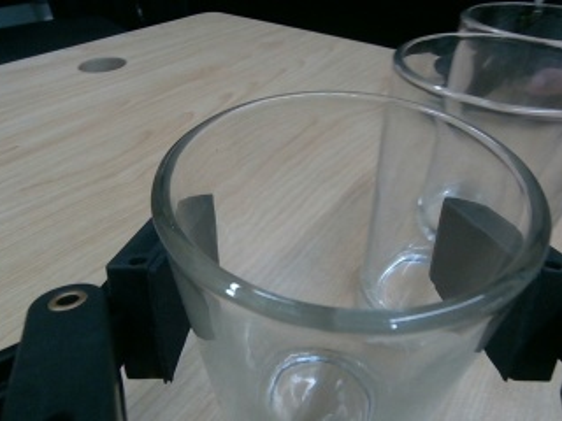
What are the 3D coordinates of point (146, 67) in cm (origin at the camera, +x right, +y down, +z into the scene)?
(-14.1, -15.0, 40.2)

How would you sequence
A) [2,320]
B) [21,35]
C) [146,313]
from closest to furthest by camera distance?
[146,313] < [2,320] < [21,35]

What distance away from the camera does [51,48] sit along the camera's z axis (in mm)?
913

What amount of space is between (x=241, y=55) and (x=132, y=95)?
141mm

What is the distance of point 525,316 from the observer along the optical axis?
0.071 m

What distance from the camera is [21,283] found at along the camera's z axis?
185 millimetres

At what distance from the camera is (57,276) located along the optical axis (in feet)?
0.617

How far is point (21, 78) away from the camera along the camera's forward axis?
0.383m

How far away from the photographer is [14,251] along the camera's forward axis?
20.2cm

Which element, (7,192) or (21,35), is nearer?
(7,192)

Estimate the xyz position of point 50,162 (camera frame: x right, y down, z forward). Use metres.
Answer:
(-0.160, -0.034, 0.267)

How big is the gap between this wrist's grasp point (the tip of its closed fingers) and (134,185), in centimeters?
17.1

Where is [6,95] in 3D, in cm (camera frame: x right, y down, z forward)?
(-25.1, -10.5, 35.2)

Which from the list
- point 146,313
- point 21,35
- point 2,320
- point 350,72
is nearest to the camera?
point 146,313

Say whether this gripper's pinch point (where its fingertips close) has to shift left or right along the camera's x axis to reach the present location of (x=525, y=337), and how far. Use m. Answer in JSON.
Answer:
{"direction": "right", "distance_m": 0.035}

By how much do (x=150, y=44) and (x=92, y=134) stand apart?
0.219 metres

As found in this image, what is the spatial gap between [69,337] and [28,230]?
189 mm

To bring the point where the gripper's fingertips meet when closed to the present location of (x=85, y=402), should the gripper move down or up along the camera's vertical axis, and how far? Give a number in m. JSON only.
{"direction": "down", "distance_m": 0.016}

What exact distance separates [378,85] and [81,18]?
109.2 centimetres

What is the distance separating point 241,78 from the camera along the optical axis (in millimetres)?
380

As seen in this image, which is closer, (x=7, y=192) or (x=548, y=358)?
(x=548, y=358)

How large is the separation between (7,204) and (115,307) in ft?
0.684

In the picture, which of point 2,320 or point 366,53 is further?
point 366,53

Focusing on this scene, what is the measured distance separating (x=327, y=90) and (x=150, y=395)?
0.293 metres

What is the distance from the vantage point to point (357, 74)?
0.390m

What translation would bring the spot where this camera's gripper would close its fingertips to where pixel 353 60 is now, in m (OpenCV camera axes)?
(0.069, -0.174, 0.306)

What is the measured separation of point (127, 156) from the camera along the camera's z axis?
0.270 meters
